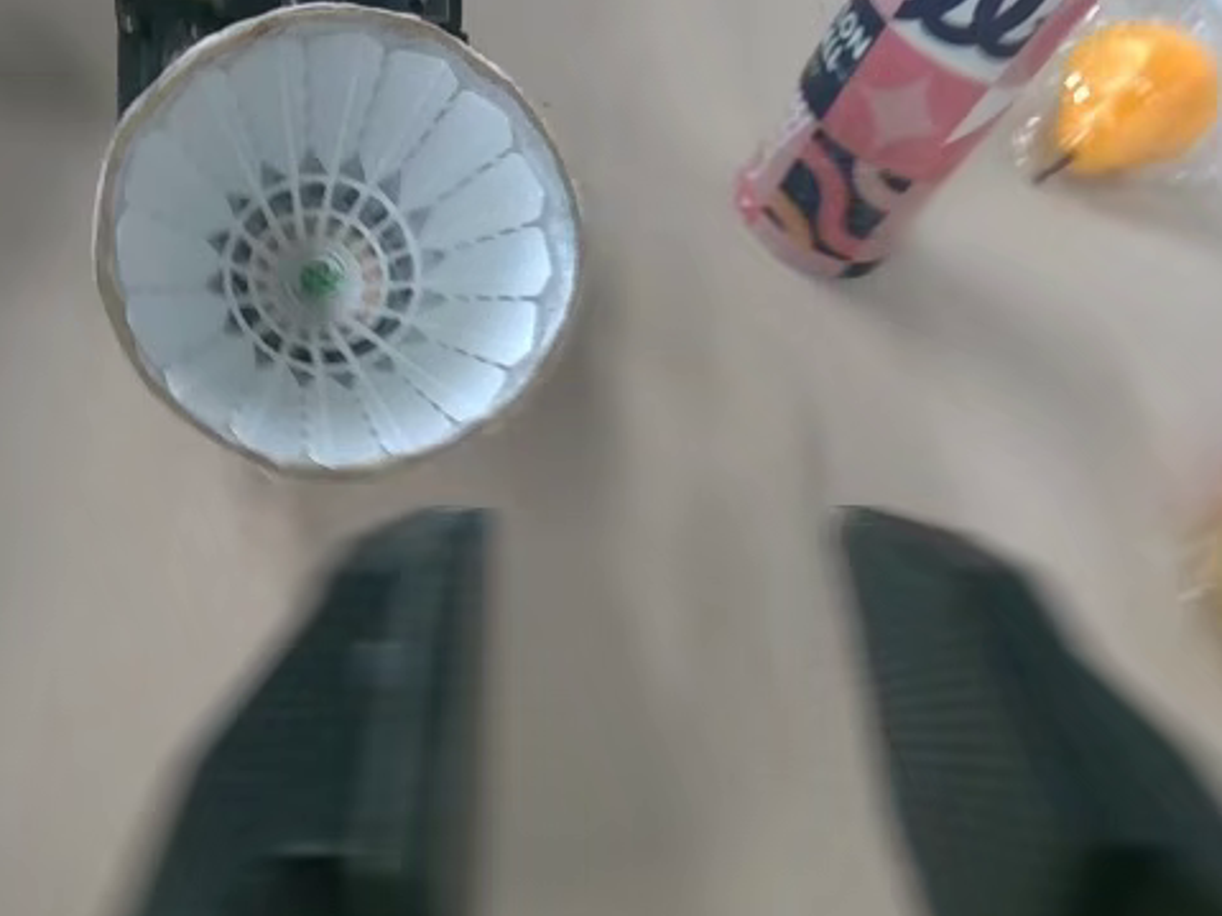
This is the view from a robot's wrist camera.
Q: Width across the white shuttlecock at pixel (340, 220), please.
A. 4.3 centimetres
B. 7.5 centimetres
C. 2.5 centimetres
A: B. 7.5 centimetres
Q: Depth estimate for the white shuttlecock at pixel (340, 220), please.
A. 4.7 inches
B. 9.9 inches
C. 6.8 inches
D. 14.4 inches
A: C. 6.8 inches
